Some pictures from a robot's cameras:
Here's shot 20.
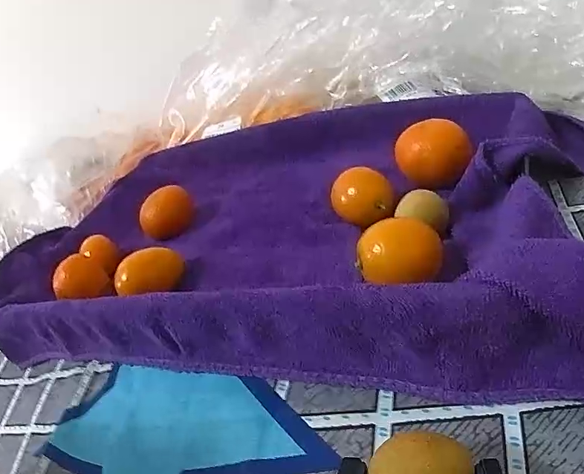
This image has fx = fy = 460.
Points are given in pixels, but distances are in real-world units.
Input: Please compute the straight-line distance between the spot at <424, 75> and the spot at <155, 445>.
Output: 0.303 m
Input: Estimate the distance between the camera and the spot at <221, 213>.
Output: 0.322 m
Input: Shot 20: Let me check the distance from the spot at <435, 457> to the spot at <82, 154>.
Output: 0.482 m
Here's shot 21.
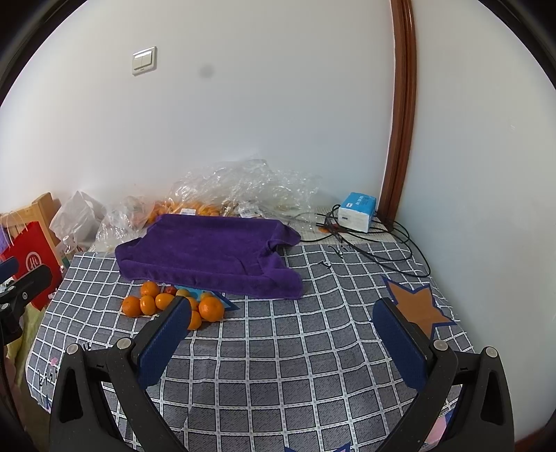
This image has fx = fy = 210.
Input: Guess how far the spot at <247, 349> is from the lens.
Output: 0.281 m
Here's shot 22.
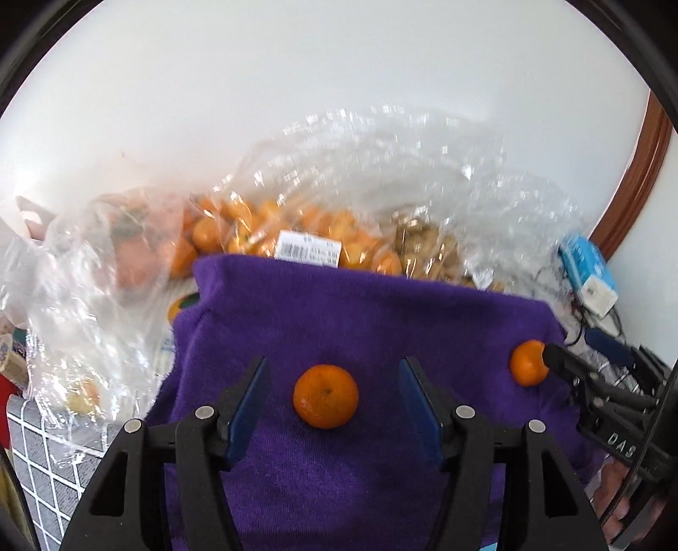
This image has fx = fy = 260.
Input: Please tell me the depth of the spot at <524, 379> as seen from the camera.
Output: 0.177 m
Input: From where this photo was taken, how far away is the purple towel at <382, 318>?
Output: 0.210 m
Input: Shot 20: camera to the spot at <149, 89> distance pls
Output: 0.541 m
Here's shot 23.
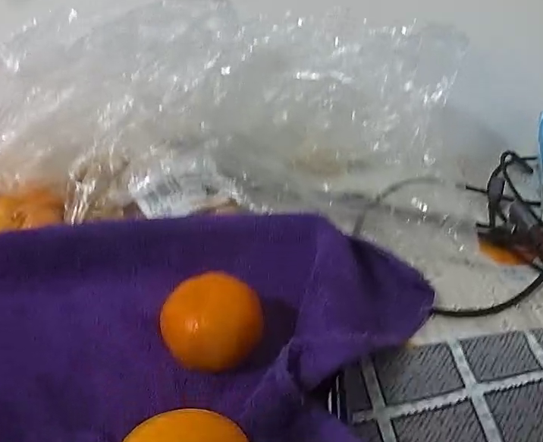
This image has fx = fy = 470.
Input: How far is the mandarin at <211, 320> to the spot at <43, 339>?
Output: 0.099 m
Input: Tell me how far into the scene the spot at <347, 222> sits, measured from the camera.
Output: 0.280 m
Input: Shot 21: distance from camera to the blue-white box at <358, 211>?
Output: 0.534 m
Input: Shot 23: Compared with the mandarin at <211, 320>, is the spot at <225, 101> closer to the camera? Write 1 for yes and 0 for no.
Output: 0
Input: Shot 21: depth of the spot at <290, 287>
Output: 0.361 m
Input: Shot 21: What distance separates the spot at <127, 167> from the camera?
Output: 0.565 m
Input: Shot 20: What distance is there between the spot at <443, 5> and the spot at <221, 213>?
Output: 0.248 m
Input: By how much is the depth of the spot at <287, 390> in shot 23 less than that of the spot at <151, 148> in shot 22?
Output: 0.062 m
